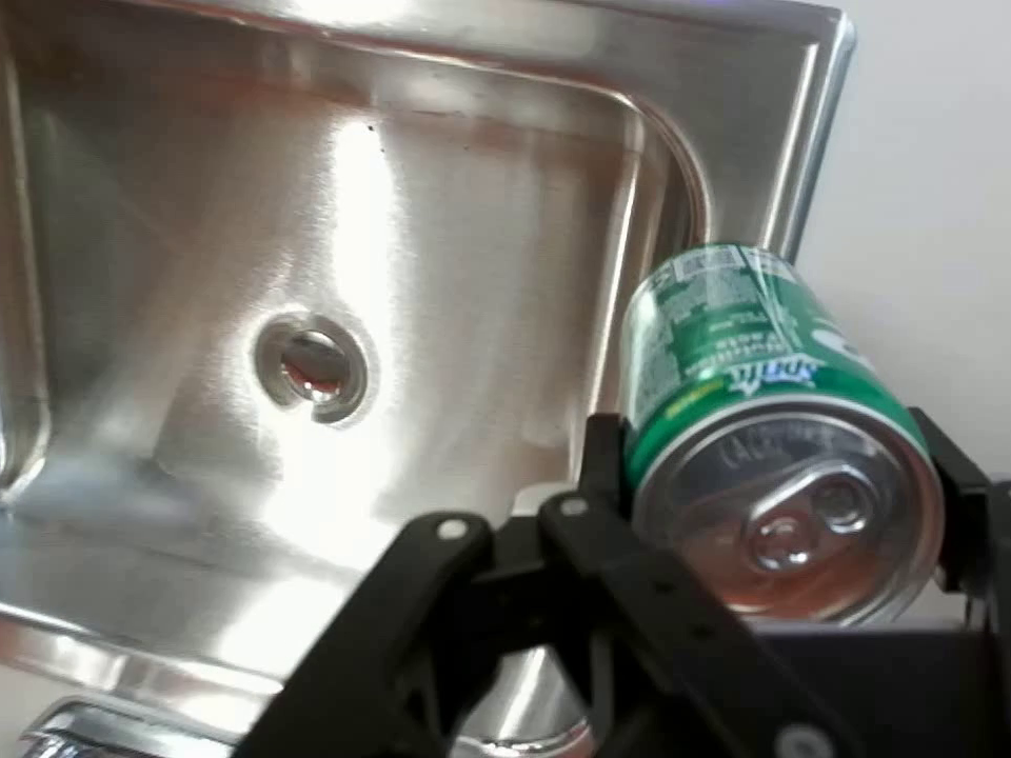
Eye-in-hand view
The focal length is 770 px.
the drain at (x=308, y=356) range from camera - 423 millimetres
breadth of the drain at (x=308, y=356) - 64 millimetres
